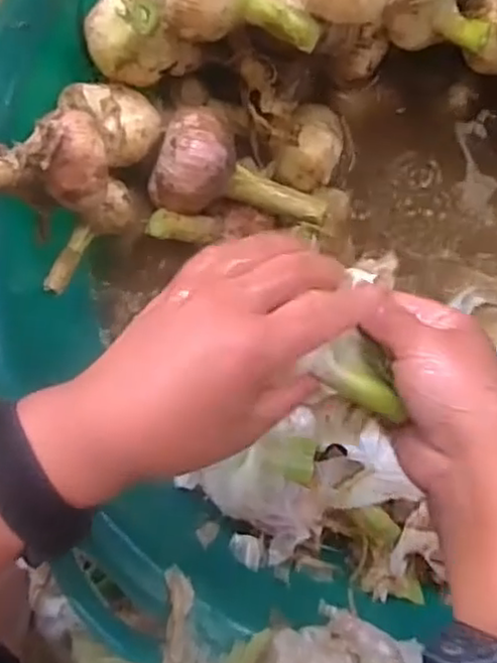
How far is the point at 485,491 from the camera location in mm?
301

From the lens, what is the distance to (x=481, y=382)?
0.303 metres

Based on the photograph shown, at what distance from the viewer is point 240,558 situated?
1.466ft

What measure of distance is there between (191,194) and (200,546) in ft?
0.720

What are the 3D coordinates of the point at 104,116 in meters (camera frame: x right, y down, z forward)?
(-0.086, -0.128, 0.401)

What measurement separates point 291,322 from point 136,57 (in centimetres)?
21.3

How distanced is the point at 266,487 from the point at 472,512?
0.544ft

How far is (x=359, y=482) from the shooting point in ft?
1.577

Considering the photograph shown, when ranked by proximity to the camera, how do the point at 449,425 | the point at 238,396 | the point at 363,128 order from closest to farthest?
the point at 238,396
the point at 449,425
the point at 363,128

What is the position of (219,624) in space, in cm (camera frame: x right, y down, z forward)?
(-1.7, 16.7, 39.5)

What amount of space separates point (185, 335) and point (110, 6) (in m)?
0.222

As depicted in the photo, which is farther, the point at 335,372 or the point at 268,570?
the point at 268,570

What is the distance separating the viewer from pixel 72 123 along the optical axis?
0.371m

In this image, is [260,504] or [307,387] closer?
[307,387]

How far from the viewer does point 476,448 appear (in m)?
0.301

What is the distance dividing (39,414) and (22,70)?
8.49 inches

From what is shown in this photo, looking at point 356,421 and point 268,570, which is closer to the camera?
point 356,421

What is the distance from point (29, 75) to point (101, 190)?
3.07 inches

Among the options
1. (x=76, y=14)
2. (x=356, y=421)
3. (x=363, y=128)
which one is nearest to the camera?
(x=356, y=421)

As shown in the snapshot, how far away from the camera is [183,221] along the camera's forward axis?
42.5cm

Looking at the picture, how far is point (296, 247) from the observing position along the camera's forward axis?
311mm

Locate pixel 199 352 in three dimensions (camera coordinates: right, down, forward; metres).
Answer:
(-0.020, 0.008, 0.274)

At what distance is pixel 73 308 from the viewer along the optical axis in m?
0.453
